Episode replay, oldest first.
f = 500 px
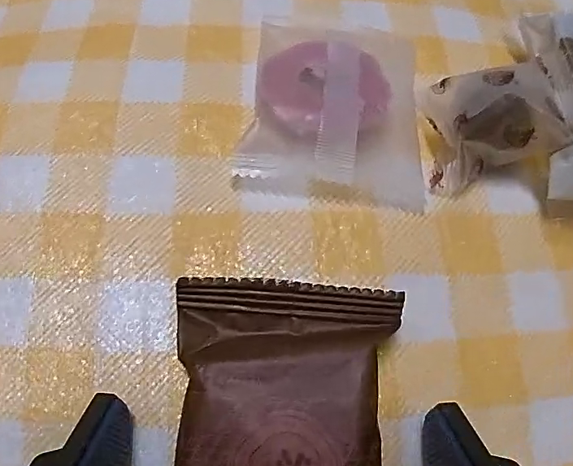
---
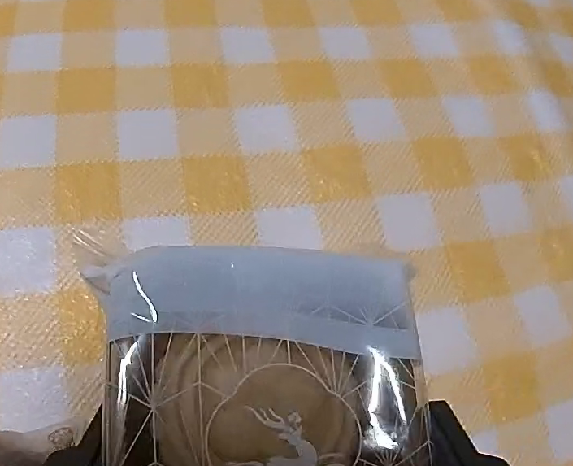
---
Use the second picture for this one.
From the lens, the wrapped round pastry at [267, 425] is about 0.09 m away.
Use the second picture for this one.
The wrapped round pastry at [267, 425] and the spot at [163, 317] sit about 0.03 m from each other.
